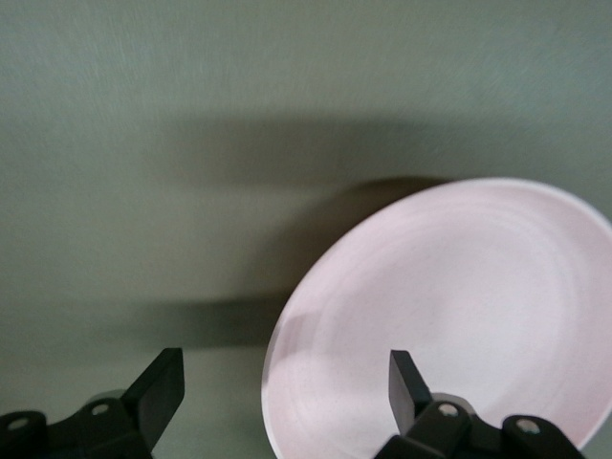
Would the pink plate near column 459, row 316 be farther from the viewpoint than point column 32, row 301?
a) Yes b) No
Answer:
a) Yes
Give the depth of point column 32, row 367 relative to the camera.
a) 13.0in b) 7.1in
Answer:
b) 7.1in
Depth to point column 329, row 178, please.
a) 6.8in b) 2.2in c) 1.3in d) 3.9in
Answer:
a) 6.8in
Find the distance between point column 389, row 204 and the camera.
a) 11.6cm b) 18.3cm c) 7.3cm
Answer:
b) 18.3cm
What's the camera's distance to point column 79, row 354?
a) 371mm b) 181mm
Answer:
b) 181mm
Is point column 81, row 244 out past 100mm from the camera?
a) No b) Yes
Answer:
b) Yes
